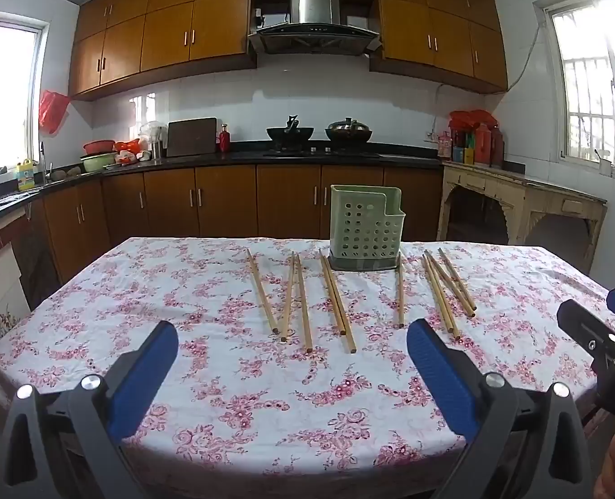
<question>Calculate the distance from point (381, 139) to point (423, 305). Measure in mm.</question>
<answer>approximately 1940 mm</answer>
<question>Give me the range from the camera to point (381, 139). Measure in mm.</question>
<answer>approximately 2025 mm</answer>
<question>Need depth of point (456, 275) from the camera. Measure in mm.</question>
<answer>approximately 472 mm</answer>
<question>Depth ordering question: point (423, 305) in front of point (396, 27) relative to the camera? True or false?</question>
<answer>true</answer>
<question>Guess how far point (437, 30) is from the lens. Measure in mm.</question>
<answer>approximately 1367 mm</answer>
